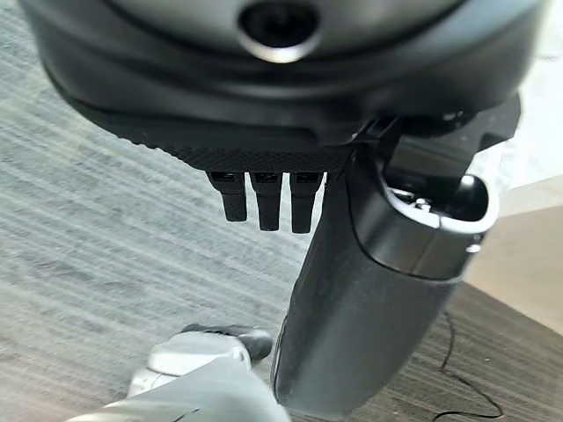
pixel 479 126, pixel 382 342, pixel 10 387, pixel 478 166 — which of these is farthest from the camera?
pixel 478 166

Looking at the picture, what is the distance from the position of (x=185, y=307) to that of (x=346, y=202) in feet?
1.938

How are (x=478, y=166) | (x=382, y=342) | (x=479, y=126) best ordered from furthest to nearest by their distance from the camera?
(x=478, y=166)
(x=382, y=342)
(x=479, y=126)

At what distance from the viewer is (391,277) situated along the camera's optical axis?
7.3 cm

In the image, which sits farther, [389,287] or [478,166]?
[478,166]

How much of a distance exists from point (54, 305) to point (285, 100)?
26.66 inches

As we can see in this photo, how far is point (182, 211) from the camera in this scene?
591 mm

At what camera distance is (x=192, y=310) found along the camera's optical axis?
1.902 feet

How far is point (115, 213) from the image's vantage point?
1.826 feet

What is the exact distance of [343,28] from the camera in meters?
0.046

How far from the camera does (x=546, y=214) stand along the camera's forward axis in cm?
42.3

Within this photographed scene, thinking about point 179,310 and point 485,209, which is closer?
point 485,209

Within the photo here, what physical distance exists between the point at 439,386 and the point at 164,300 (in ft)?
2.396

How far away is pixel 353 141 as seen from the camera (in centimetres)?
7.0

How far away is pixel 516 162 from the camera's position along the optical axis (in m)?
0.894

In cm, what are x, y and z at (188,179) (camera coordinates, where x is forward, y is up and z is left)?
(59.9, 9.4, 23.5)

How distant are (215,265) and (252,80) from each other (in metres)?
0.586

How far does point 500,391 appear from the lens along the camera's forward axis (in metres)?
0.764

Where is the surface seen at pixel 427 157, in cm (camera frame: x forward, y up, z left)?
(6.6, 1.6, -3.3)

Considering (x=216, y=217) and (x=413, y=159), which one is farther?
(x=216, y=217)

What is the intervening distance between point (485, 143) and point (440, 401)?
87.7 cm

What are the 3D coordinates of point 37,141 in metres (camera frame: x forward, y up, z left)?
(0.530, 0.159, 0.509)

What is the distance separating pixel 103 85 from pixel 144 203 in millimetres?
592
